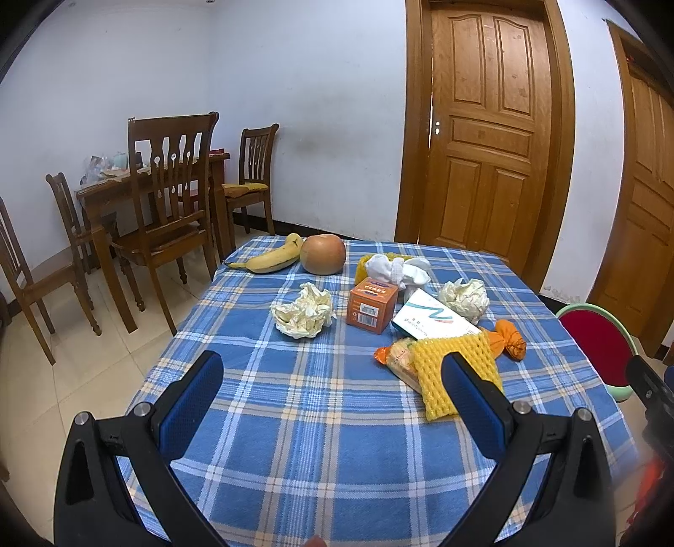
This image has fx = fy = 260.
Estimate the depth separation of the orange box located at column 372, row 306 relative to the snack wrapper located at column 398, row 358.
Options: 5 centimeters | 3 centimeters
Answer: 5 centimeters
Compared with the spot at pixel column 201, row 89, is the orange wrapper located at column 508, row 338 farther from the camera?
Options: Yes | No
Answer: No
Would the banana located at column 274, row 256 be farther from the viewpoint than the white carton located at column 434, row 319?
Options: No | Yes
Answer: Yes
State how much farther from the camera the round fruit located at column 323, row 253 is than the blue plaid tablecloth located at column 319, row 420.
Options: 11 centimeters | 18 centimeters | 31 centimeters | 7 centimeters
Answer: 18 centimeters
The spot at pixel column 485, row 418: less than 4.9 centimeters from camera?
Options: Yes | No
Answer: No
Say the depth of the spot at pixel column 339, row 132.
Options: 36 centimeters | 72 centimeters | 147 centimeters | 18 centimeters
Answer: 147 centimeters
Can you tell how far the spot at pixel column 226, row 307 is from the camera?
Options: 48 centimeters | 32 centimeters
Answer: 32 centimeters
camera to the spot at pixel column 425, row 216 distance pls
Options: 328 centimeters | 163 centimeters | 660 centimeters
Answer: 163 centimeters
